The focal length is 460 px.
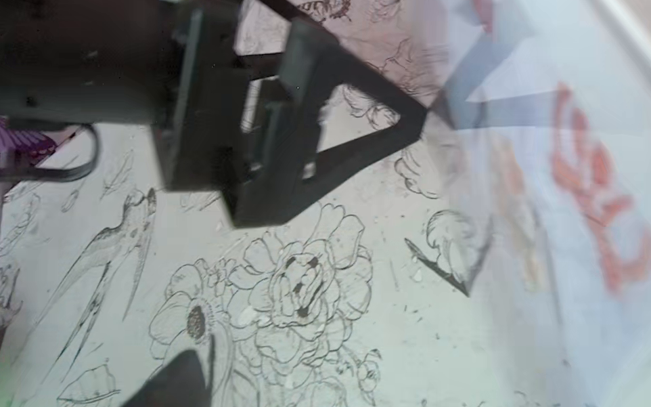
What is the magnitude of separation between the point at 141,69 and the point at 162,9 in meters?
0.02

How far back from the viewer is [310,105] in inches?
5.97

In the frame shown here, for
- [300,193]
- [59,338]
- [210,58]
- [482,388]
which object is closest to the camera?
[210,58]

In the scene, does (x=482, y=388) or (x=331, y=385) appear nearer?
(x=482, y=388)

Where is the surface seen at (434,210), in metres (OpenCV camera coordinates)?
(0.068, 0.003, 0.282)

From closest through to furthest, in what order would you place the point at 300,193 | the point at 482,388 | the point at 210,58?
the point at 210,58
the point at 300,193
the point at 482,388

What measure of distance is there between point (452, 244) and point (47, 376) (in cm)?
32.4

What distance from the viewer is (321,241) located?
0.32 metres

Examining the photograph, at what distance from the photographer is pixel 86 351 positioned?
40.2 cm

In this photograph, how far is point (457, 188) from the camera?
0.915 feet

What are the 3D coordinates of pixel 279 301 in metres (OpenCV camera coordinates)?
(-0.026, 0.055, 0.320)

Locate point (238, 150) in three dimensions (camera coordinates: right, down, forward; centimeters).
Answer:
(-2.9, -1.9, 16.8)

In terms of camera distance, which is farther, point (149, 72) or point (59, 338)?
point (59, 338)

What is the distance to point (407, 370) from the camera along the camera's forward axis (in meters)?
0.25

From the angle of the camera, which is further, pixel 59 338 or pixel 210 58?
pixel 59 338

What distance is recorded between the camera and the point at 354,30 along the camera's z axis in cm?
40.2

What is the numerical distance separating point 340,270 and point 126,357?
0.17 meters

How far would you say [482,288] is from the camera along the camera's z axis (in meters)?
0.25

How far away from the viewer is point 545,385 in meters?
0.21

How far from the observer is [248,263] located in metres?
0.35

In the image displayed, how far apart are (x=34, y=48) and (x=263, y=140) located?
7.0 centimetres

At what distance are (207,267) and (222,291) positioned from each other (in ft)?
0.09

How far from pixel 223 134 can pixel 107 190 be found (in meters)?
0.37
